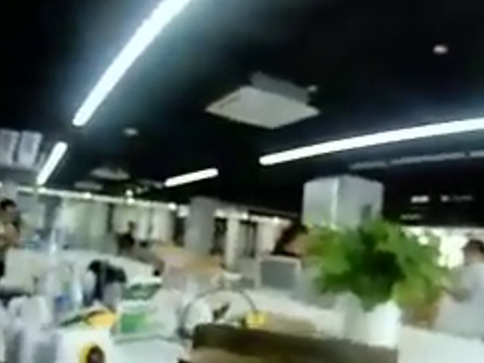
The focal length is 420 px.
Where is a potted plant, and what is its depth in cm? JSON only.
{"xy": [381, 270], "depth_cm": 96.0}
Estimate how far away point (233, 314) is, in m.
1.060
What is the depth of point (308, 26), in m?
3.089
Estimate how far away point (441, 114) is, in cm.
426.4
